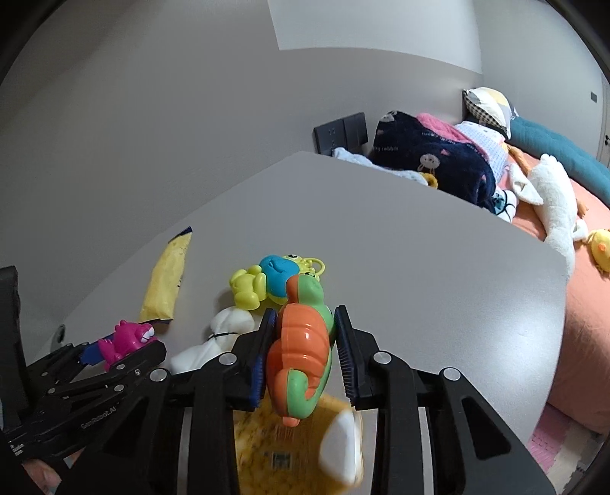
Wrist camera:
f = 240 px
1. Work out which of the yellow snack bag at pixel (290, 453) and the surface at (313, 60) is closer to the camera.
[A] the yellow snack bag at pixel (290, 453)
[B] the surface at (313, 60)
A
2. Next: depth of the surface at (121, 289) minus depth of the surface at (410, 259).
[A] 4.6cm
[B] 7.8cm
A
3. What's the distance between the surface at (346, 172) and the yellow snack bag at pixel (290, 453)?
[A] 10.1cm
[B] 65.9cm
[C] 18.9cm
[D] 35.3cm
D
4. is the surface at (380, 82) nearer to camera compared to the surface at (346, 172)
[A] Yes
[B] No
B
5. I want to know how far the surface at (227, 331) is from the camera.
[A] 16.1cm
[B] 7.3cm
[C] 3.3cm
A
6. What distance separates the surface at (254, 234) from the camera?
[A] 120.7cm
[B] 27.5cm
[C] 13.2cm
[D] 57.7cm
B
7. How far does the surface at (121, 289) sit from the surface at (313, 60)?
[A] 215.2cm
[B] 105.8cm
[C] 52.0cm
C
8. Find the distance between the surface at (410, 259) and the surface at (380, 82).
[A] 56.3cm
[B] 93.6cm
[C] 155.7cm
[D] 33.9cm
A
